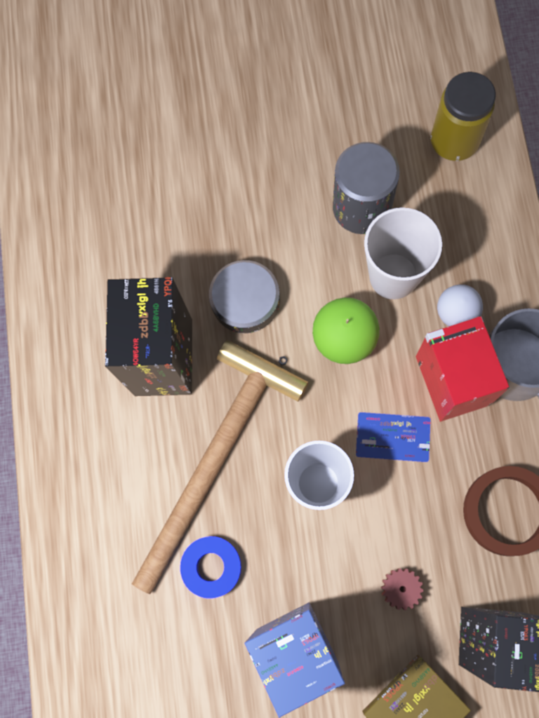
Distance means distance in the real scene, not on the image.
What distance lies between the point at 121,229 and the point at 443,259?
40.7cm

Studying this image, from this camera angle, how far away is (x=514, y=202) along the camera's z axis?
111.1 cm

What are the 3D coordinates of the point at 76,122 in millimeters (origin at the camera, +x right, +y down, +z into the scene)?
(-253, -311, 1164)

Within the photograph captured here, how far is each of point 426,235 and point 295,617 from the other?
18.05 inches

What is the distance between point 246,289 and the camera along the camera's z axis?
41.86 inches

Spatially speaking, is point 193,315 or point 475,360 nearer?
point 475,360

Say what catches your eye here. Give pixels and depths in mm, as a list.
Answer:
- box [500, 647]: 804 mm

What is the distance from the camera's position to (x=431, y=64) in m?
1.161

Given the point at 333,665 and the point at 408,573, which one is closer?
the point at 333,665

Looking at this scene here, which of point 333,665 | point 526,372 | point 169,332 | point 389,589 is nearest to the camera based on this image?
point 333,665

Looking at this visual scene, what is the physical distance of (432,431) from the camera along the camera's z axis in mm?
1049

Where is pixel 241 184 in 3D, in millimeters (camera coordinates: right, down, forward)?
(-36, -224, 1133)

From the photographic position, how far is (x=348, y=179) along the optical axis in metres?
1.010

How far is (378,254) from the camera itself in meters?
1.081

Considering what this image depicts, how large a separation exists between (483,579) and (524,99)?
3.920ft

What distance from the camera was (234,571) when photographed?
1003mm

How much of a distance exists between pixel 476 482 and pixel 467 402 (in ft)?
0.360

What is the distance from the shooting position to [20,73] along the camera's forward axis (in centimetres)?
118.4
